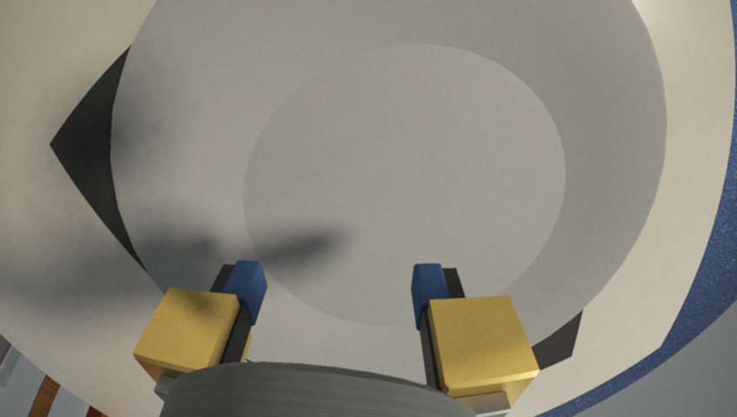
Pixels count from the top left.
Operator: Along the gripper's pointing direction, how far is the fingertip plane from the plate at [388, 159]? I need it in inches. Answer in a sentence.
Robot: Along the tool axis, the plate sits beyond the tool tip by 1.5in.
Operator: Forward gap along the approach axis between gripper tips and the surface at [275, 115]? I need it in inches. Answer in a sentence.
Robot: The forward offset of the surface at [275, 115] from the gripper's fingertips along the gripper's axis is 1.4in.
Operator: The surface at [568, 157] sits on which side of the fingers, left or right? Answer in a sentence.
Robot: With respect to the fingers, the surface at [568, 157] is located on the right.
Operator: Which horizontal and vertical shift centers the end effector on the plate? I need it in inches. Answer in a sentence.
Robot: To face the plate head-on, the hand should translate 0.7in right and 1.0in up.
